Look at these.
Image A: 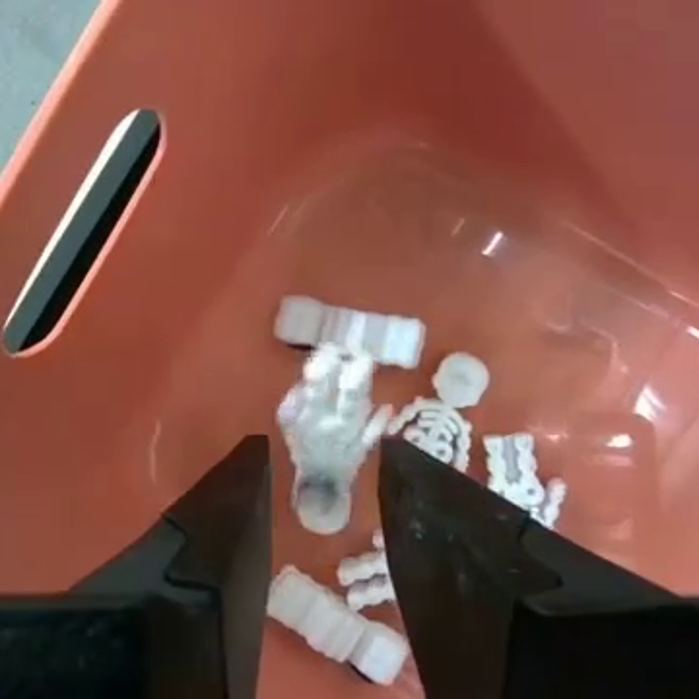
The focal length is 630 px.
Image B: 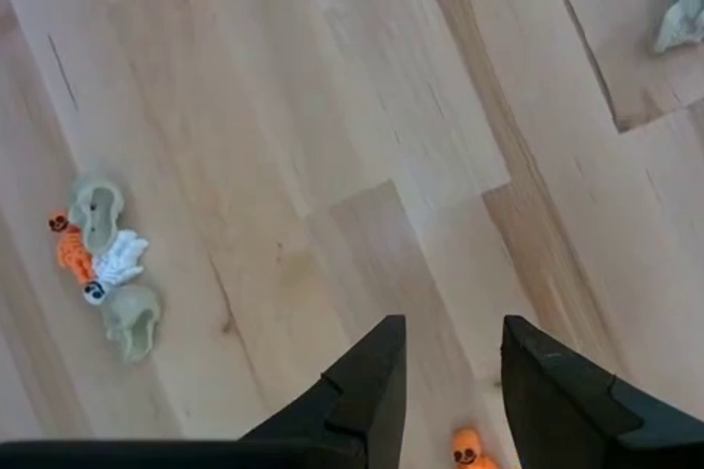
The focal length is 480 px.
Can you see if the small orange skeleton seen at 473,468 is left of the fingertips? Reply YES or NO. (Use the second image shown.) NO.
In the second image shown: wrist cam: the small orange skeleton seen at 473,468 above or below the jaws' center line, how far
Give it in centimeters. Down: 8.5 cm.
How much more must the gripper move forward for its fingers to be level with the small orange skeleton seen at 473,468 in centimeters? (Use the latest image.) 5.0 cm.
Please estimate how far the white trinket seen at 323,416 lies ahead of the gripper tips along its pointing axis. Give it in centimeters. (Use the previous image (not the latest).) 3.4 cm.
